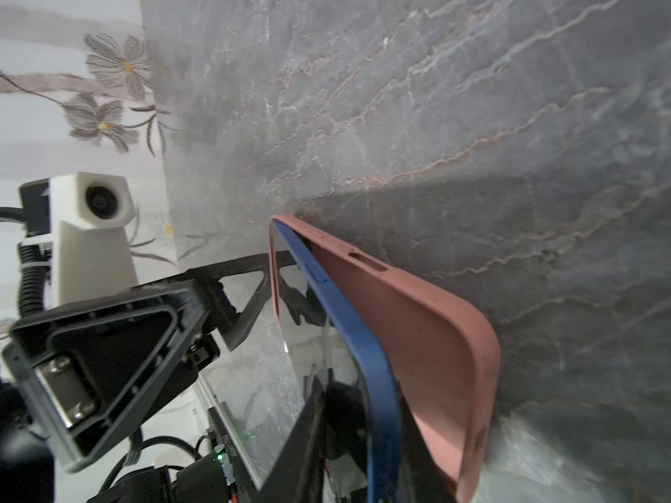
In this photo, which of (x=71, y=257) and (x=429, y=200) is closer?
(x=429, y=200)

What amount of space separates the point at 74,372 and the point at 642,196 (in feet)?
0.69

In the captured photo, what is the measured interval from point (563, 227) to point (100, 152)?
0.69 metres

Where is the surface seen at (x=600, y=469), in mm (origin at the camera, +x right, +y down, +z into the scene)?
(71, 54, 73)

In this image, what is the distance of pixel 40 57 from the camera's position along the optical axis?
476 millimetres

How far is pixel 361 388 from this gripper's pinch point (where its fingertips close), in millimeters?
31

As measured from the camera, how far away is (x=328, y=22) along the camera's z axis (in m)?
0.13

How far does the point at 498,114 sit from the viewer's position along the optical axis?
0.255ft

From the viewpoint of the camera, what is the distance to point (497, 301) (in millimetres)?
87

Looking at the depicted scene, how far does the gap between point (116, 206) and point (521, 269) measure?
0.23 metres

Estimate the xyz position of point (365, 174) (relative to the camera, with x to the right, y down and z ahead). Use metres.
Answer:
(0.014, -0.032, 0.125)

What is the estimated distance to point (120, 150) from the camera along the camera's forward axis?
0.55 meters

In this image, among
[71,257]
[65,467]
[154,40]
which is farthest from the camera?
[154,40]

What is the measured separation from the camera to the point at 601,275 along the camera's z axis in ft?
0.21

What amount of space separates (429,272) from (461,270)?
1.3cm

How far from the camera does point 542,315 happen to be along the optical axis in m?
0.08

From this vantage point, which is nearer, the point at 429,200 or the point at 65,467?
the point at 429,200

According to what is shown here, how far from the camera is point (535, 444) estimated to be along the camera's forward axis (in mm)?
85

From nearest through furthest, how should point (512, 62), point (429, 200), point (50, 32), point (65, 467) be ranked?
point (512, 62) → point (429, 200) → point (65, 467) → point (50, 32)

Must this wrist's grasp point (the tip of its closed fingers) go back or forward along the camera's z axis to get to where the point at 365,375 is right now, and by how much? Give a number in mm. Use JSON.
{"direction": "back", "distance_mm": 27}

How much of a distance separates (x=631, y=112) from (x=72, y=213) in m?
0.24

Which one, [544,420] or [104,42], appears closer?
[544,420]

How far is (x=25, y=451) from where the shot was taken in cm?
19.7

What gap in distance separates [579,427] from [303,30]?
0.610ft

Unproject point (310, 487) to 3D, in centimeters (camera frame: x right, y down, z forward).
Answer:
(-0.5, 5.0, 6.7)

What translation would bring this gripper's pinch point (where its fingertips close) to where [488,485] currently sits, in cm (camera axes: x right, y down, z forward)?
(4.9, 3.1, 0.5)

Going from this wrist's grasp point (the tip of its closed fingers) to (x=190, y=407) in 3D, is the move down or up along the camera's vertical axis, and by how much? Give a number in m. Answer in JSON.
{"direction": "down", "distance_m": 0.284}
